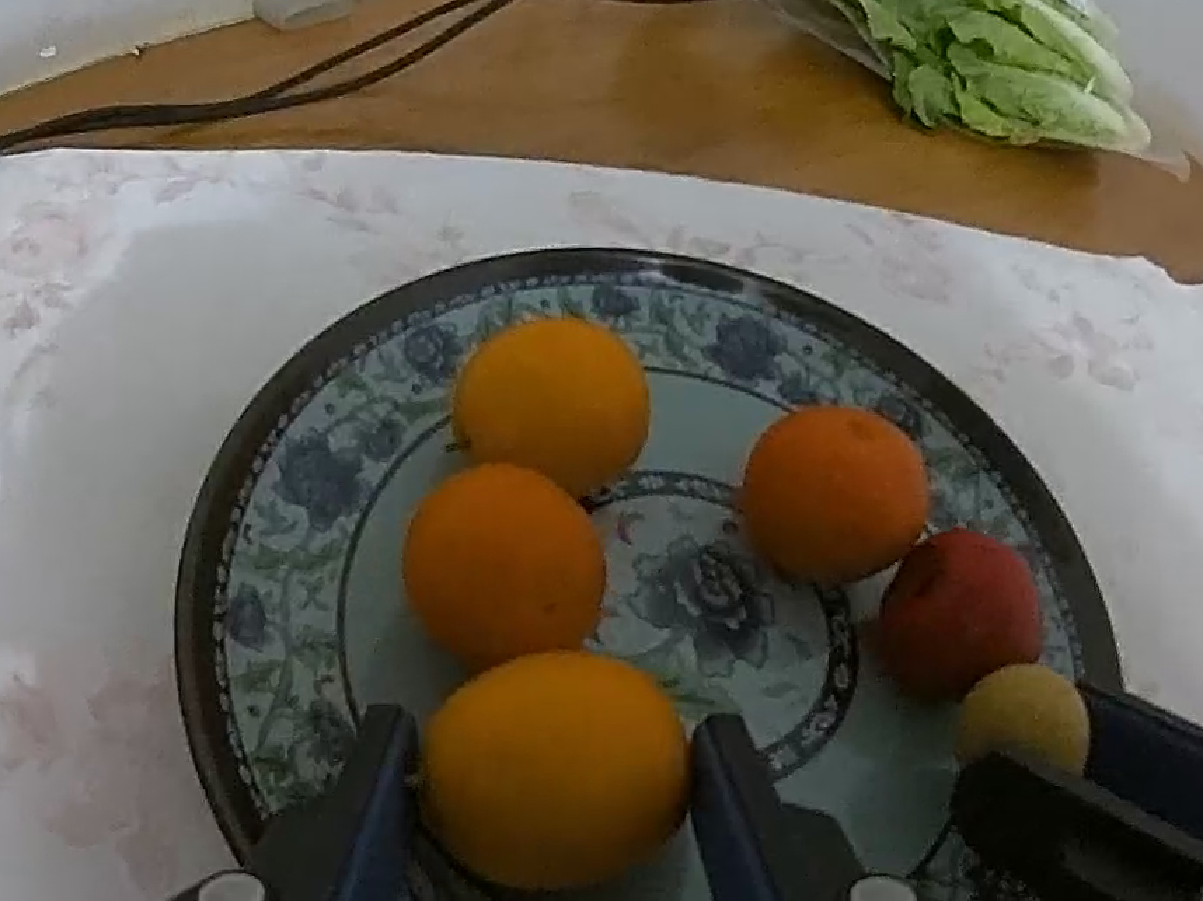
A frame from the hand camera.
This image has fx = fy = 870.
Q1. Hey, how wide's the yellow-brown round fruit @ (553,760)? In centimeters, please.
A1. Approximately 3.5 centimetres.

